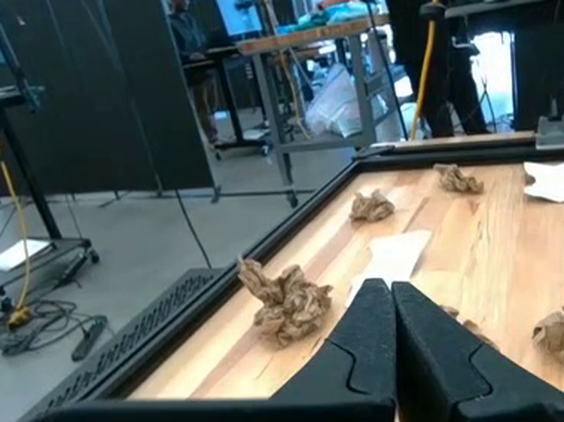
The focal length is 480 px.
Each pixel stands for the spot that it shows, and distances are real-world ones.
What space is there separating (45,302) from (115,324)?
2.165 ft

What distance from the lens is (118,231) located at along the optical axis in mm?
3600

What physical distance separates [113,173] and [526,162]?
384.2 cm

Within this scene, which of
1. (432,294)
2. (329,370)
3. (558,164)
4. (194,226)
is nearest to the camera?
(329,370)

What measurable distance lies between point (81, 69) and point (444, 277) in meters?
3.82

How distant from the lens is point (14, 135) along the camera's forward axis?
9.402 ft

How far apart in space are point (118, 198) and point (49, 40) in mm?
1295

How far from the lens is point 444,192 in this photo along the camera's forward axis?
2.105 ft

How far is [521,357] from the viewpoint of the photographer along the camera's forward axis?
32.0 centimetres

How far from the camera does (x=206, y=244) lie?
2.96m

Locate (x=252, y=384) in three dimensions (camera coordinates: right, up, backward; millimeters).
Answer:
(-22, -135, -380)

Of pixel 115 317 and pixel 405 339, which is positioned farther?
pixel 115 317

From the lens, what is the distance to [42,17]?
368.1cm

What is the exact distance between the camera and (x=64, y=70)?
12.488 feet

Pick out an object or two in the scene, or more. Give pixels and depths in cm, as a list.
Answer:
- wads [287, 305]: 42.5 cm

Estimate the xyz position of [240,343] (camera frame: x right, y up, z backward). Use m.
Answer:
(-0.035, -0.118, -0.434)

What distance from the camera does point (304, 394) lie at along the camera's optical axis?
2.31 inches

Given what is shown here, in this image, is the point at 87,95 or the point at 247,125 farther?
the point at 247,125
